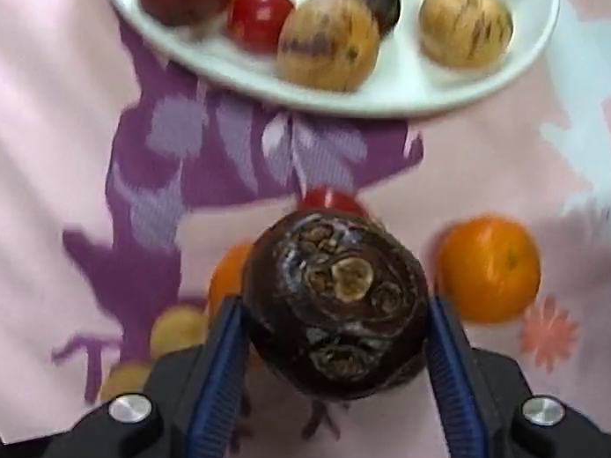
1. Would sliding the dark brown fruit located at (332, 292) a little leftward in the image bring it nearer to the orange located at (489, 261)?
no
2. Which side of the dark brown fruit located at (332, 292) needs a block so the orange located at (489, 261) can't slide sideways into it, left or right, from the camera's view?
right
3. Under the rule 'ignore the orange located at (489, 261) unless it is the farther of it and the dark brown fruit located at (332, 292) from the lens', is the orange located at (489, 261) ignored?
no
